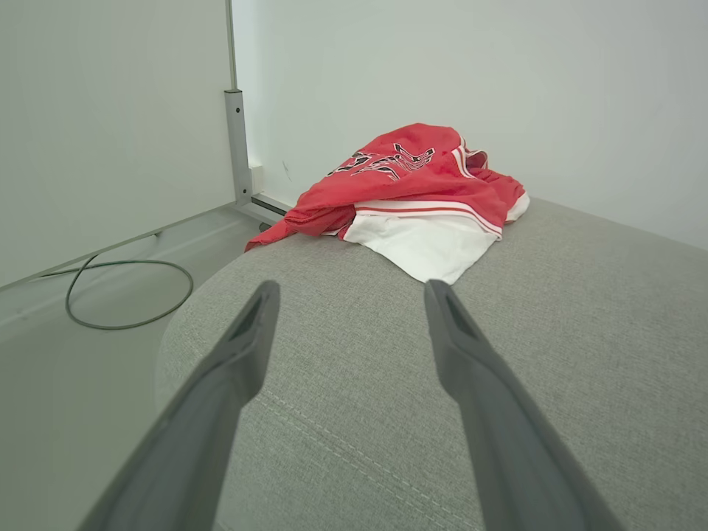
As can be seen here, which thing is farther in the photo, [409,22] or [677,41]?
[409,22]

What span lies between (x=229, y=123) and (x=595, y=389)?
0.931 m

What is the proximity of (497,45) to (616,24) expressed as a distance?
17.8 cm

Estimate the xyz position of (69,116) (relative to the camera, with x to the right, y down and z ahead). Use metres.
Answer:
(-0.513, -0.270, 0.623)

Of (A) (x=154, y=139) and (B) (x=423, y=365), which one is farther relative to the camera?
(A) (x=154, y=139)

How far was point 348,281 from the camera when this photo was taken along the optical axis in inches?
12.72

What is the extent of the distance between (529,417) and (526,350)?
0.740ft

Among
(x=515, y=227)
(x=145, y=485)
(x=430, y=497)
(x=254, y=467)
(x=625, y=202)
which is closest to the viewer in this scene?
(x=145, y=485)

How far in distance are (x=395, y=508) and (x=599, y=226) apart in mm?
403

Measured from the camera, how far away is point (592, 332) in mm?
277

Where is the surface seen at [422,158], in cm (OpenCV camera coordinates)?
(8.6, -13.5, 45.3)

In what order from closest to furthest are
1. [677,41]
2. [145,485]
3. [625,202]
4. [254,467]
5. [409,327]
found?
[145,485] < [254,467] < [409,327] < [677,41] < [625,202]

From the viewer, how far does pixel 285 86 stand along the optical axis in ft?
2.972

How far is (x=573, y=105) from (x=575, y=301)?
1.533 feet

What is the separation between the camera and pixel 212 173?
3.000 ft

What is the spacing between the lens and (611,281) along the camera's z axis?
33.0 centimetres

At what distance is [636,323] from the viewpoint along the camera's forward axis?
285 mm

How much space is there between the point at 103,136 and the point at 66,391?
47.8cm

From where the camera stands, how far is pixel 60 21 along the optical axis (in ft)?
1.851

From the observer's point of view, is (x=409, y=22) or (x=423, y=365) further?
(x=409, y=22)

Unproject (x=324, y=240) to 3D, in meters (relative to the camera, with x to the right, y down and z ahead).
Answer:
(-0.032, -0.027, 0.385)

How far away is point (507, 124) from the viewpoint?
0.676 meters

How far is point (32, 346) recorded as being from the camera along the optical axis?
1.959 feet
